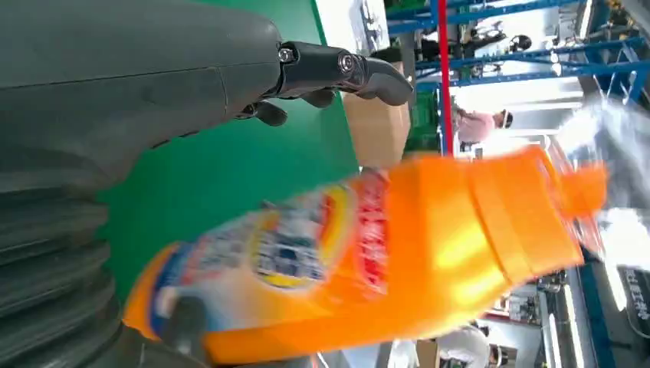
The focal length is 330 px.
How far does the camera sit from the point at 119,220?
27.9 cm
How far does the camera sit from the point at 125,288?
28.3 cm
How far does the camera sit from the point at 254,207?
45.7 cm
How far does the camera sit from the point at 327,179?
68.9 cm
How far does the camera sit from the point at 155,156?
31.3 cm
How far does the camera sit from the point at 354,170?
84.5 cm
